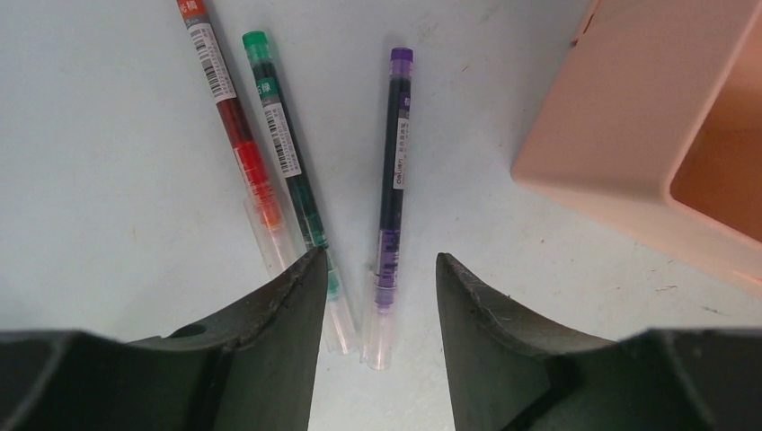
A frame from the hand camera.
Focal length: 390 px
Which way in the frame, right or left, does the red-orange pen at (262, 208) need to be nudged to align with the gripper? Answer in JSON. -> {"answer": "right"}
are the fingers sitting to the right of the green pen at (340, 334)? Answer in JSON. -> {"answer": true}
To reach the green pen at (340, 334) in this image, which way should the red-orange pen at (262, 208) go vertically? Answer in JSON. -> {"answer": "down"}
